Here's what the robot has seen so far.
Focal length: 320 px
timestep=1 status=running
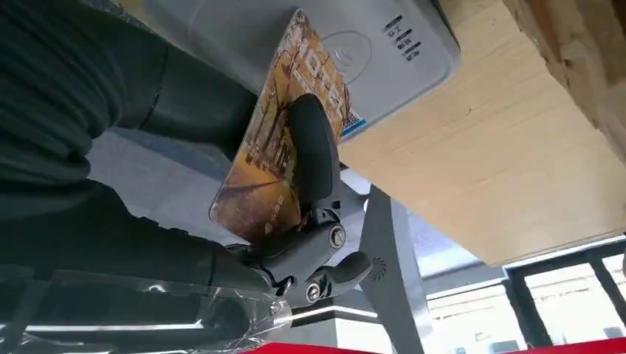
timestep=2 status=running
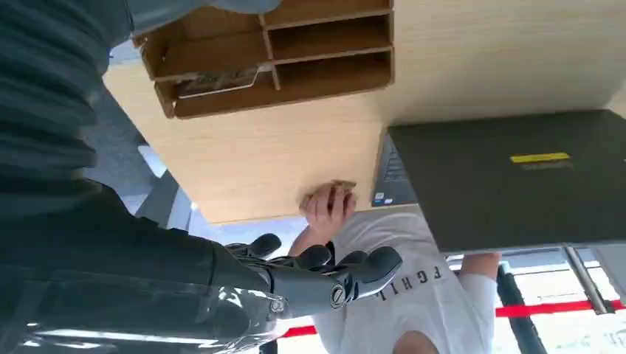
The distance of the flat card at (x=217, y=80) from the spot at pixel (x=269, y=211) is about 1.6 feet.
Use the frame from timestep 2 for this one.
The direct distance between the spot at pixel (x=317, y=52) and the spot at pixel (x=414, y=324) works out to 2.2 feet.
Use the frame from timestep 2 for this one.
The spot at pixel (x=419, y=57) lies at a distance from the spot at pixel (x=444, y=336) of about 2.1 feet.
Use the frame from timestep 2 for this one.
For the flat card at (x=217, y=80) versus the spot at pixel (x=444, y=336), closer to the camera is the flat card at (x=217, y=80).
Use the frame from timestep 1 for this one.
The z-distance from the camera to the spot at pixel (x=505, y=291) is 9.7 feet.
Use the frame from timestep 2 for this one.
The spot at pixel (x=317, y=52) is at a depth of 0.8 feet.
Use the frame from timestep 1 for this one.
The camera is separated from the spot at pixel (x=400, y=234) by 4.2 feet.
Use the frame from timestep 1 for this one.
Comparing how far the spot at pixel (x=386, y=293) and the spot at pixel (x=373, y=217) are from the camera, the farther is the spot at pixel (x=373, y=217).
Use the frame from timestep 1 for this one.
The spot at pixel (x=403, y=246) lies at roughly 4.2 feet from the camera.
